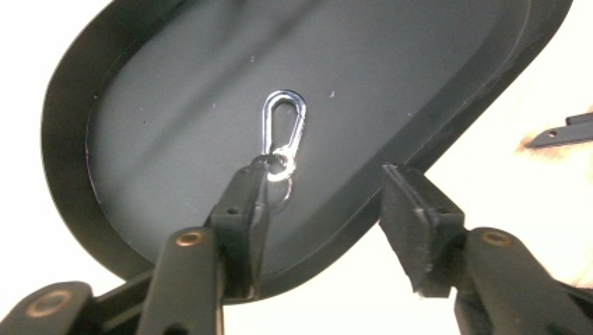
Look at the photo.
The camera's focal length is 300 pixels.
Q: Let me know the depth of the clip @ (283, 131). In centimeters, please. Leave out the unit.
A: 16.7
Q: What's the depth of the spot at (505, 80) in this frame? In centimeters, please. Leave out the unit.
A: 16.6
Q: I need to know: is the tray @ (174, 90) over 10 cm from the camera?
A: yes
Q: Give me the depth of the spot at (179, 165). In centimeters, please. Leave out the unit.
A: 16.1
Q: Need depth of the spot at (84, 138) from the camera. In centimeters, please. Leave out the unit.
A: 15.6
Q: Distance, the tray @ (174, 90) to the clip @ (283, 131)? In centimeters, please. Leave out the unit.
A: 6.3
